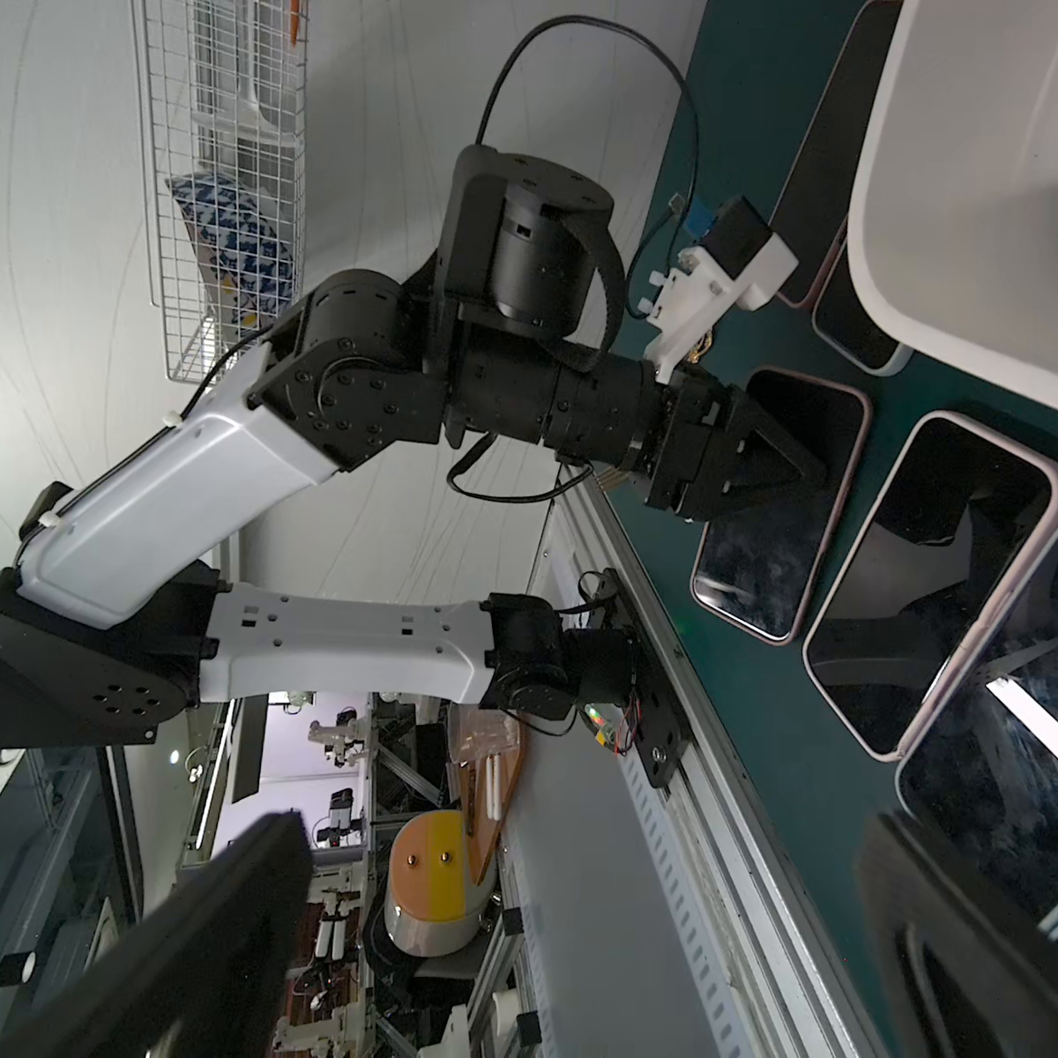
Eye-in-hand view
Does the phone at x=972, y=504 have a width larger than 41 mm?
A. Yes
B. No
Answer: A
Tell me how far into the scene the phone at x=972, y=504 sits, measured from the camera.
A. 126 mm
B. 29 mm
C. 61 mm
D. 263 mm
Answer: D
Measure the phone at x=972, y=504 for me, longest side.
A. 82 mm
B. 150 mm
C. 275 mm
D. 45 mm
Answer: B
